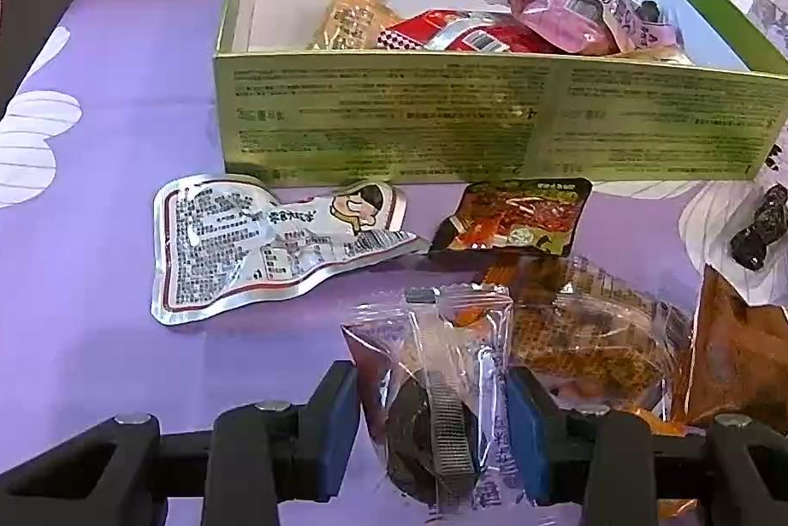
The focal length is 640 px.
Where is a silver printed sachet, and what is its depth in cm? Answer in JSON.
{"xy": [264, 248], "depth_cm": 23.8}
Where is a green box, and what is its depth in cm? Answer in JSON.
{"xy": [512, 124], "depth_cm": 27.1}
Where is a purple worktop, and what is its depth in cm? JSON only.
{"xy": [85, 325], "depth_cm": 21.6}
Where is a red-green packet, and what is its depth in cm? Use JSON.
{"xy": [517, 218], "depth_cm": 25.8}
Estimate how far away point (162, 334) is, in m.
0.218
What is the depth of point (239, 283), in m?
0.230
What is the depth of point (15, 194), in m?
0.255
